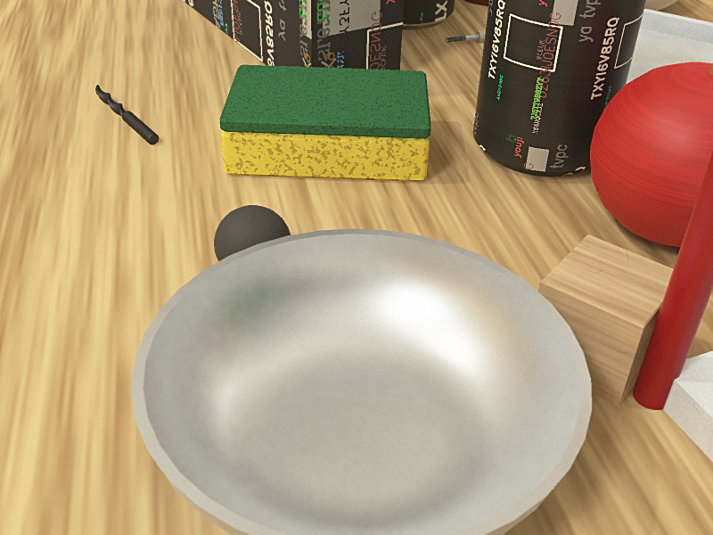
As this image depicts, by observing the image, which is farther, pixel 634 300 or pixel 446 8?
pixel 446 8

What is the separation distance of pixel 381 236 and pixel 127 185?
136mm

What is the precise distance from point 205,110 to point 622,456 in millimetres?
265

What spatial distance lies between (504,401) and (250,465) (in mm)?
76

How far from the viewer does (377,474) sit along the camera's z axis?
0.22 metres

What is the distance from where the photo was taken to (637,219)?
0.30 meters

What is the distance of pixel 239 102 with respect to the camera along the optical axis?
0.35 m

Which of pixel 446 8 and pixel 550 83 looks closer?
pixel 550 83

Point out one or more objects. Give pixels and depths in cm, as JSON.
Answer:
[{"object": "sponge", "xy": [326, 123], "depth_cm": 33.5}]

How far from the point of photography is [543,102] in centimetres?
33.1

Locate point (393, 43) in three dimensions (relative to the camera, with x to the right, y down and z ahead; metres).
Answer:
(0.019, -0.118, 0.420)

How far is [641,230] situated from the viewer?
0.991 feet

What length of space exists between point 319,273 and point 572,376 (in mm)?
90

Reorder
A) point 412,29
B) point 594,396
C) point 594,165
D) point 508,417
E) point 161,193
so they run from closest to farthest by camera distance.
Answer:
point 508,417 < point 594,396 < point 594,165 < point 161,193 < point 412,29

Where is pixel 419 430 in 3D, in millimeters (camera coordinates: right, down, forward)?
(18, 47, 234)

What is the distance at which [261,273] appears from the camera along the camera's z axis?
257 mm

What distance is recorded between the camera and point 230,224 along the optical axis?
0.28 m

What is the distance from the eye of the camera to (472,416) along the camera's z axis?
0.24 meters
